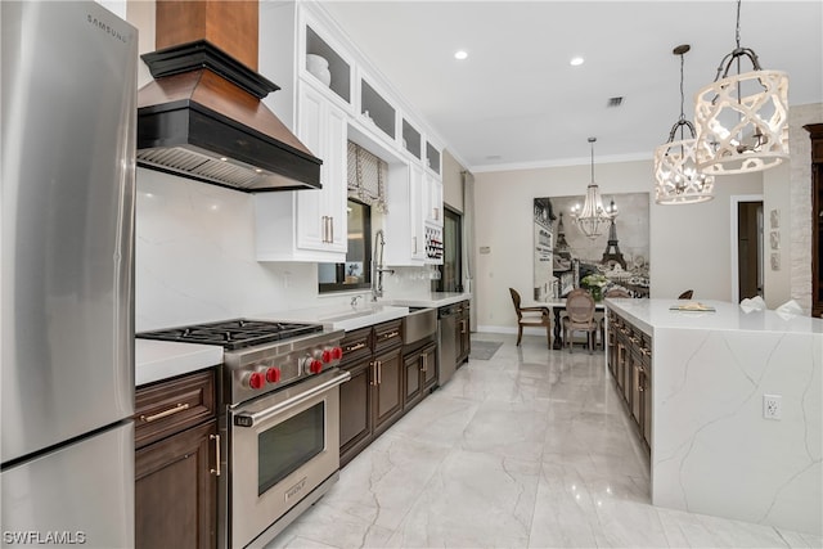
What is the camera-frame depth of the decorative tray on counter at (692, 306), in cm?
315.0
